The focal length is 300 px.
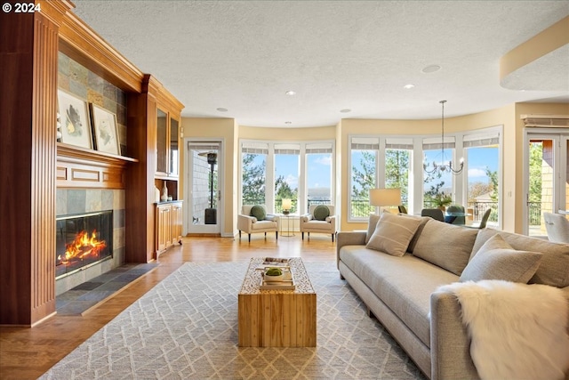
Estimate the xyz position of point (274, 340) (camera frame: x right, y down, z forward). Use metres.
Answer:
(-0.07, 1.07, 2.12)

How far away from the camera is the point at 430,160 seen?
700 centimetres

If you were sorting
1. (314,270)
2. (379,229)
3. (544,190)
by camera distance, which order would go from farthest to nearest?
(544,190) → (314,270) → (379,229)

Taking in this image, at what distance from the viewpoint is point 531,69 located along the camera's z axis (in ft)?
11.1

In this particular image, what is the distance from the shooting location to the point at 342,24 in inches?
114

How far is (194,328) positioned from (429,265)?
81.3 inches

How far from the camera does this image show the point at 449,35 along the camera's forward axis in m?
3.06

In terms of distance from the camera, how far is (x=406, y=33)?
9.97 ft

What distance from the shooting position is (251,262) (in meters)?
3.04

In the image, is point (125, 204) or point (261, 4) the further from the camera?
point (125, 204)

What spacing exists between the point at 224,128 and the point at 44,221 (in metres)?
4.83

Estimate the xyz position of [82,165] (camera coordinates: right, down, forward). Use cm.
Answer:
(-228, -28, 334)

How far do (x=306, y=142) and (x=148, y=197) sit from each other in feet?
14.7

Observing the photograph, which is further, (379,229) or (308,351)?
(379,229)

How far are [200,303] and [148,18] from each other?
280 cm

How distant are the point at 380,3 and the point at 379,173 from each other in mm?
4906

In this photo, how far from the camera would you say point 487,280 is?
1.60 metres

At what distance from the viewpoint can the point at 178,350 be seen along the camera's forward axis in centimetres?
207

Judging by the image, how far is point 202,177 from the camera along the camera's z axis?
7059 millimetres

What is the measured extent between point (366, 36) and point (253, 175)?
201 inches

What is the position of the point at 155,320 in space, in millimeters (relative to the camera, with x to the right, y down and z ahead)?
(-1104, 1115, 2523)

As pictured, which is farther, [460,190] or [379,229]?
[460,190]

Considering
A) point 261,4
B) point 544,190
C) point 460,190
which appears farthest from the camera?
point 460,190
